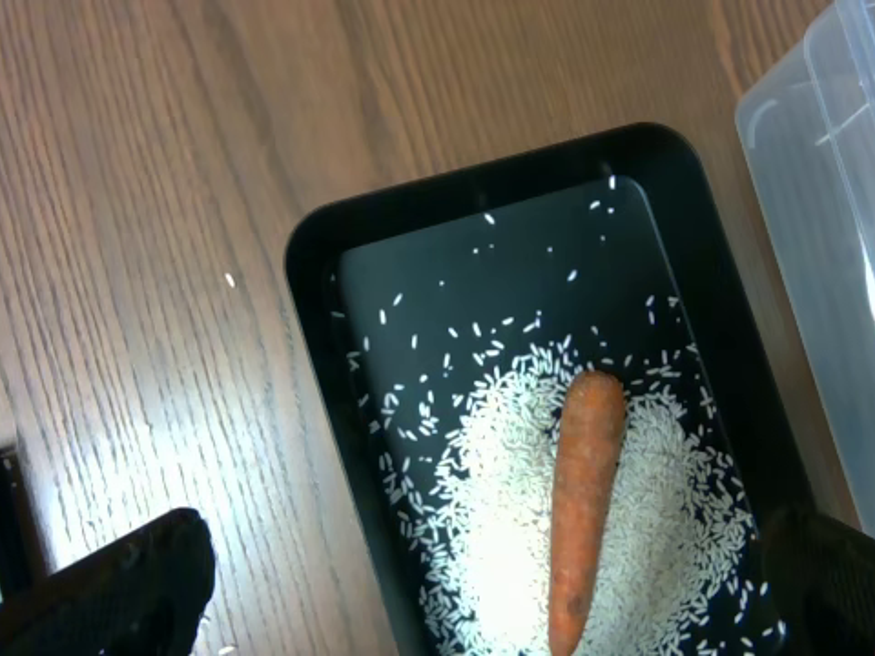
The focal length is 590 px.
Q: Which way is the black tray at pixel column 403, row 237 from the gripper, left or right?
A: Left
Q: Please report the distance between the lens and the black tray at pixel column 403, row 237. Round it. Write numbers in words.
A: Twenty-eight centimetres
